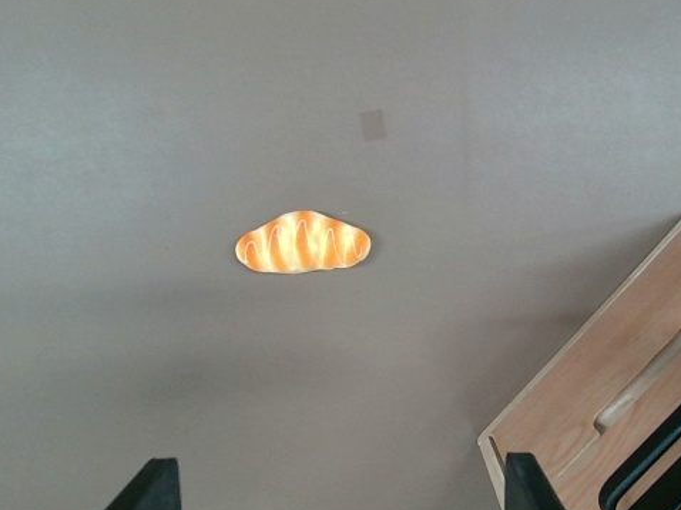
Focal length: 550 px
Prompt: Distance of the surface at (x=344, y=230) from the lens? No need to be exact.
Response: Roughly 55 cm

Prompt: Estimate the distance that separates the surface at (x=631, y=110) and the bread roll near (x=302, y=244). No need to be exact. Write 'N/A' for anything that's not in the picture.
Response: Roughly 36 cm

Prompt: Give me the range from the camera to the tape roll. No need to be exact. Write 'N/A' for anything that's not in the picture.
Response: N/A

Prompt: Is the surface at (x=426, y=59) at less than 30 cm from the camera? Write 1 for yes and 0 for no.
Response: 0

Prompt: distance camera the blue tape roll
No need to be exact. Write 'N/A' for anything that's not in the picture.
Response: N/A

